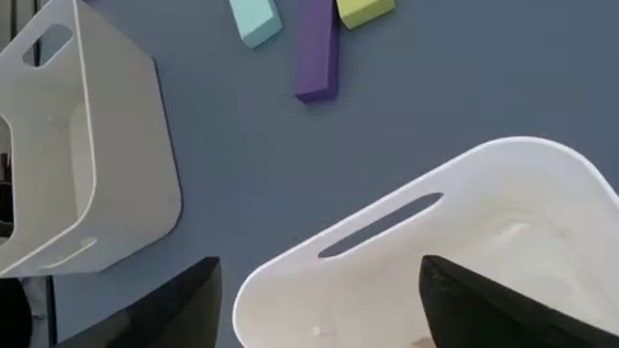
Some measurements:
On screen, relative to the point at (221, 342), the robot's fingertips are higher.
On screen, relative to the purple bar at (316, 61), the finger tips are lower.
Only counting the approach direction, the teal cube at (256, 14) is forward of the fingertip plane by 21.7 cm.
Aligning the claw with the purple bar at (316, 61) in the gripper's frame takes 1.2 cm to the right and 4.7 cm up.
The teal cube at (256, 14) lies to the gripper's left.
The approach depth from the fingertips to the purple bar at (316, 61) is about 17.7 cm.
